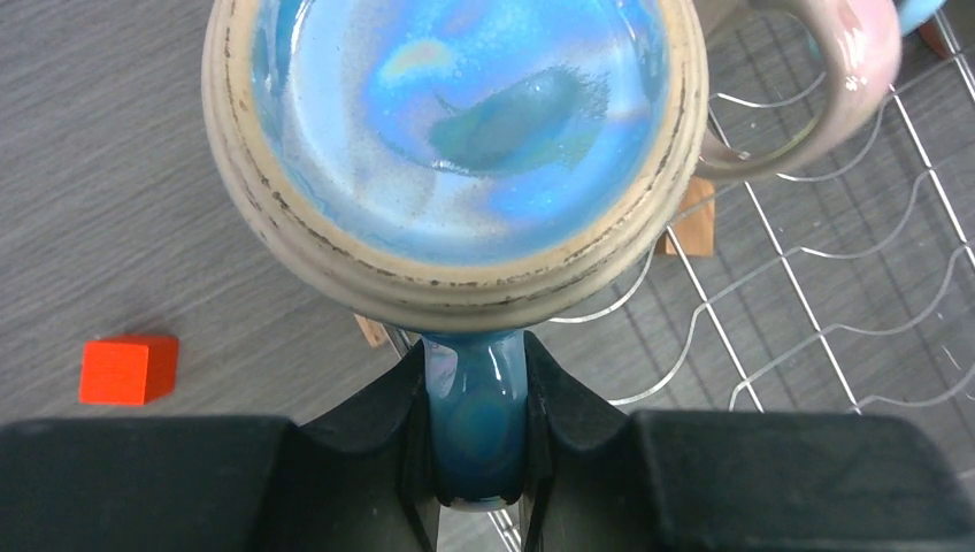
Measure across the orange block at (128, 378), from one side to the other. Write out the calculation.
True size ≈ 2.9 cm
Edge pixels: (128, 336), (128, 405)
Size in the image = 405 - 336 = 69 px
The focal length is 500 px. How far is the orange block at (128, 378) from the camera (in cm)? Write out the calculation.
Depth = focal length × true size / size in the image = 500 × 2.9 / 69 = 21.0 cm
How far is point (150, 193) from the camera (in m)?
0.227
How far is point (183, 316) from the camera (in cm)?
22.9
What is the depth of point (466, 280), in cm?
7.4
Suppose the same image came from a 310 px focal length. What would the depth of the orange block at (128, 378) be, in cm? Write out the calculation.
Depth = focal length × true size / size in the image = 310 × 2.9 / 69 = 13.0 cm
